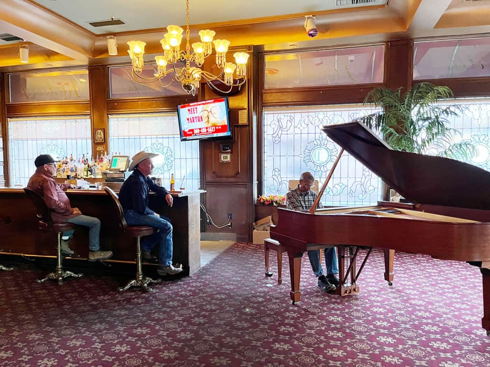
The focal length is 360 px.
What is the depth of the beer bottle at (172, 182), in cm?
430.1
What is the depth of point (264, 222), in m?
5.910
